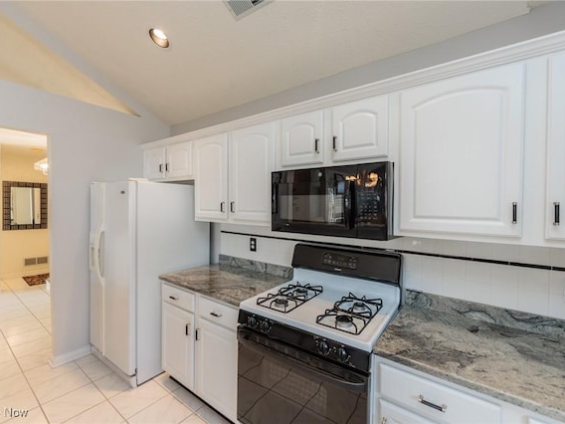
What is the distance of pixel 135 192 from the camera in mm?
2315

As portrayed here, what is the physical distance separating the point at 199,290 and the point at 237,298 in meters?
0.36

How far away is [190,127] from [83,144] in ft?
3.40

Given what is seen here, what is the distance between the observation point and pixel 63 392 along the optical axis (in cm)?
230

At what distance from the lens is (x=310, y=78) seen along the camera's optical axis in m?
2.17

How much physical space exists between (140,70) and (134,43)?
0.32 m

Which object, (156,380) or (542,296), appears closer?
(542,296)

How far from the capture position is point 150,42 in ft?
7.43

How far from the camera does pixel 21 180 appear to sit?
5.55 meters

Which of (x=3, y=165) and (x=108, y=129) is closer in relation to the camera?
(x=108, y=129)

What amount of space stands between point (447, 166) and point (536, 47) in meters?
0.54

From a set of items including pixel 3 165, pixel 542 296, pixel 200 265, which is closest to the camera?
pixel 542 296

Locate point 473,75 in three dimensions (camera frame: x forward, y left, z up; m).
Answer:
(1.24, -0.86, 0.61)

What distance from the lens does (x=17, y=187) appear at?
5479 millimetres

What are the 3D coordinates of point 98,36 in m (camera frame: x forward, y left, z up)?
(2.36, 1.50, 1.44)

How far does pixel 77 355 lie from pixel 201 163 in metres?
2.25

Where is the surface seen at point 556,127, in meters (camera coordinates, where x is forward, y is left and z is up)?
(1.07, -1.06, 0.33)

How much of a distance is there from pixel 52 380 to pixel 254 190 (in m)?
2.38

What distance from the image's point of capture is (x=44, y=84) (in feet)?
9.33

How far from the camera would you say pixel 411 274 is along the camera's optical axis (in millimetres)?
1730

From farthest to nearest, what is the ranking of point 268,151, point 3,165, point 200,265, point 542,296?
point 3,165, point 200,265, point 268,151, point 542,296

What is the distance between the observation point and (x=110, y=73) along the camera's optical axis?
278cm

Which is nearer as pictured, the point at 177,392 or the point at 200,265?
the point at 177,392
